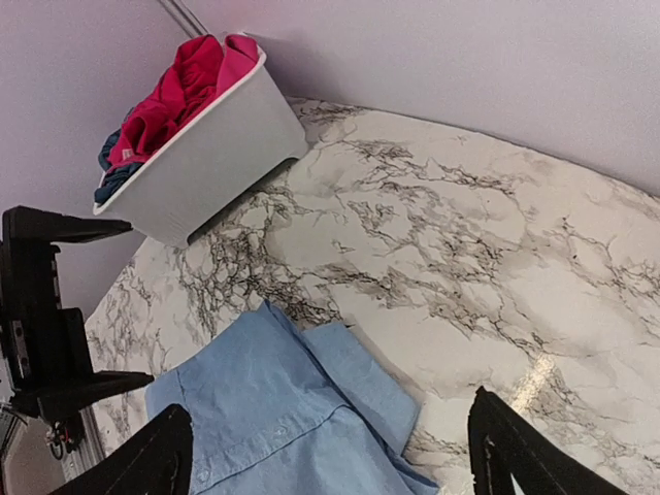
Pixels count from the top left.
Prompt: Seen in this image, does the gripper lie right or left of the light blue shirt at x=296, y=413?
Response: Right

Prompt: Assuming the white basket at x=249, y=131 stays put, should the light blue shirt at x=296, y=413 be carried down or up in the picture to reach it?
Response: Up

Prompt: When the white basket at x=249, y=131 is moved over to the light blue shirt at x=296, y=413, does it end up farther from the camera or closer to it?
Response: Closer

Prompt: Would moving the gripper to the right take it toward the white basket at x=249, y=131?
Response: No

